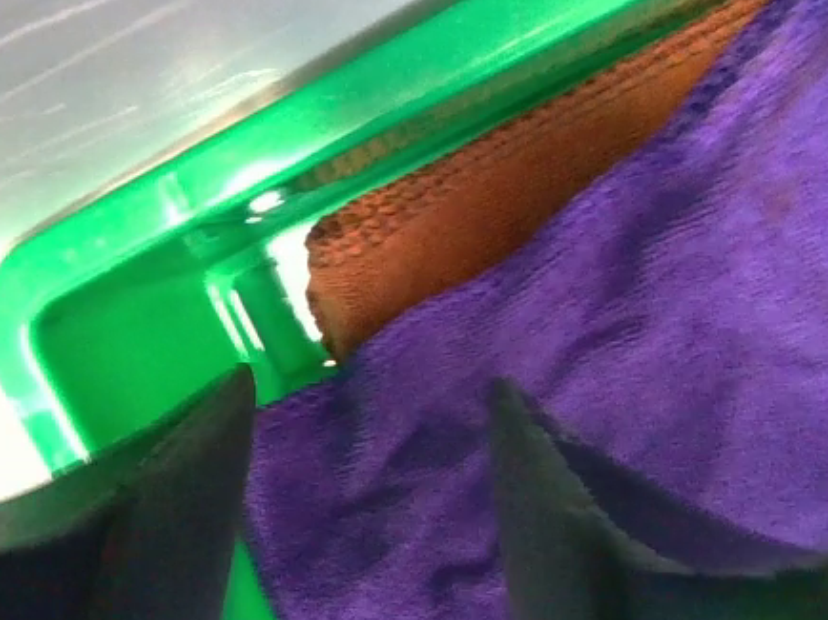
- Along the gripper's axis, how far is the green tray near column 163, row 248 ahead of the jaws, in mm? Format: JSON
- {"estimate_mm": 6}
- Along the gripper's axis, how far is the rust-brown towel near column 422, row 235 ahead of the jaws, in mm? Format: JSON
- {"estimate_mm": 31}
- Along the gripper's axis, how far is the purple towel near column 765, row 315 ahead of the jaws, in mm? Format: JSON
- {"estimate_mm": 10}
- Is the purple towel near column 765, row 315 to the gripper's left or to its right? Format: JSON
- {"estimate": "right"}
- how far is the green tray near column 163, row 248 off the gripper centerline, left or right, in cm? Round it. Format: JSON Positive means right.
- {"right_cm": -3}
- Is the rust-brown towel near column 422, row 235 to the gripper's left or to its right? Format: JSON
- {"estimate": "right"}
